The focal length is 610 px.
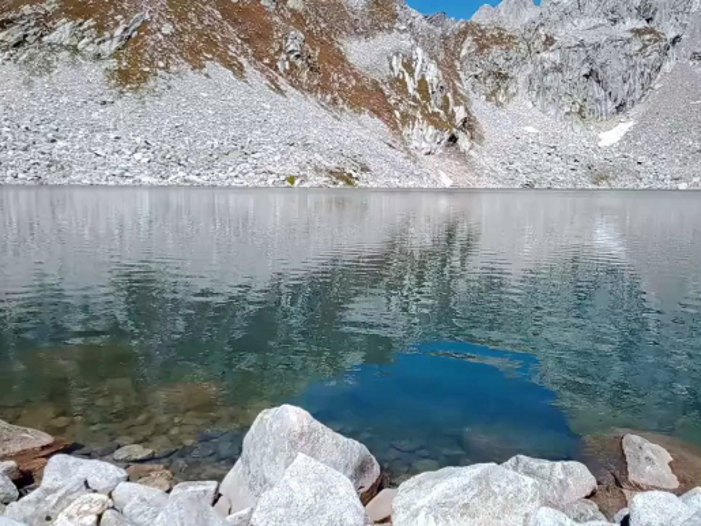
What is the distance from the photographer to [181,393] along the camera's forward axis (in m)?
18.2

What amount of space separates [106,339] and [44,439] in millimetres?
8863

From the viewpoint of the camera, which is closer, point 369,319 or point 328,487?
point 328,487

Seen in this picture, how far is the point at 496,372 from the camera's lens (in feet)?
66.7

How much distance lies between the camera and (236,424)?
1620 centimetres

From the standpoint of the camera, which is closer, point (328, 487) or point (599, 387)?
point (328, 487)

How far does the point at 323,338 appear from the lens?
938 inches

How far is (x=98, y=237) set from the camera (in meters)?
48.7

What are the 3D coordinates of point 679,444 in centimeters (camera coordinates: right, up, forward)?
(833, -460, 1512)

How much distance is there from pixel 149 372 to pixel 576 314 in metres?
18.3

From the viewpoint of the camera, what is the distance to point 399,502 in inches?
438

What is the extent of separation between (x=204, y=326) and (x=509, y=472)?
16.8 m

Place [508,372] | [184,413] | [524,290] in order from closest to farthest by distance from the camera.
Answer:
1. [184,413]
2. [508,372]
3. [524,290]

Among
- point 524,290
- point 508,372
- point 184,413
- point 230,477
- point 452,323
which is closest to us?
point 230,477

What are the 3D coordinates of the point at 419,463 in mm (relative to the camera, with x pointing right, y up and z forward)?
(1633, -4704, 14330)

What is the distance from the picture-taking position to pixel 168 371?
20.0 metres

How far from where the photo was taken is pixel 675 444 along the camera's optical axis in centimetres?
1510

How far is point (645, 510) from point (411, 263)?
3029cm

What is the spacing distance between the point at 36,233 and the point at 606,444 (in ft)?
153

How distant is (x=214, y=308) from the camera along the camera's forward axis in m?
27.9

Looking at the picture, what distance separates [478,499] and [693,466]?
6884 millimetres

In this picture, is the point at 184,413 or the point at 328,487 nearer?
the point at 328,487

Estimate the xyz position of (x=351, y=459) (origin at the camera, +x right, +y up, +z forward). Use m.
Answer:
(0.04, -3.99, 12.49)
